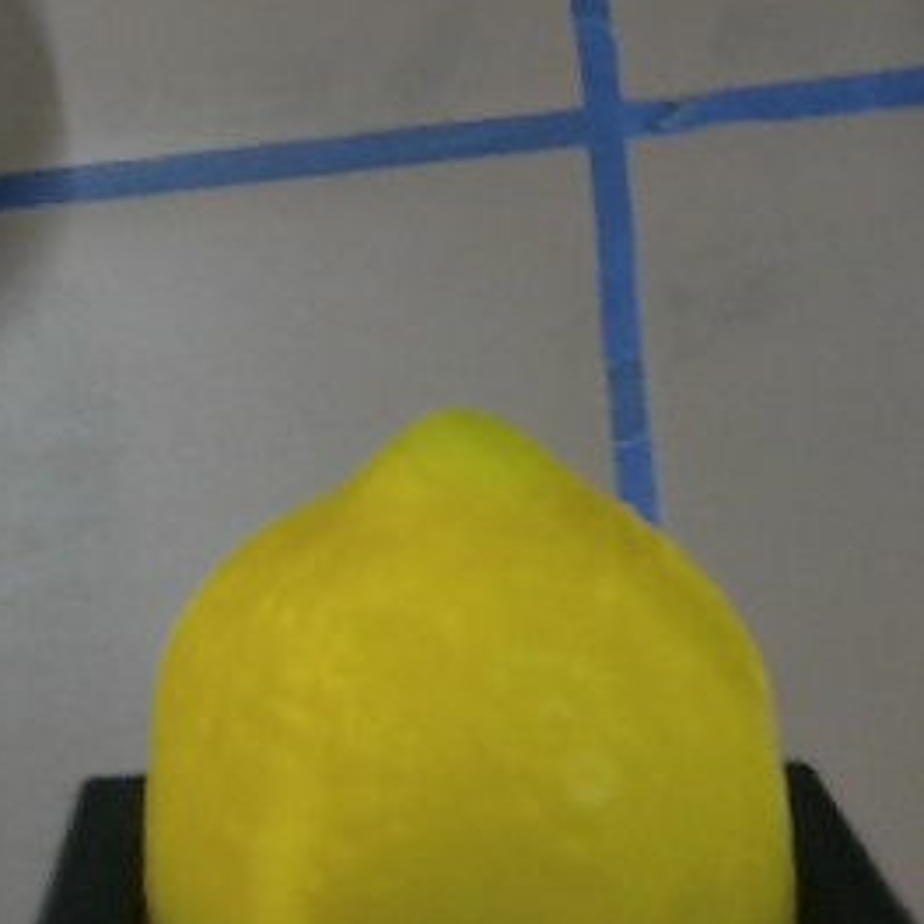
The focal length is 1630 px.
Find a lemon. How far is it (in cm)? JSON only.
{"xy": [467, 810], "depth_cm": 12.3}
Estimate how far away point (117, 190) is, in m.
0.431
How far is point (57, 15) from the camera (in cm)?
42.4
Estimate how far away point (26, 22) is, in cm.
42.5
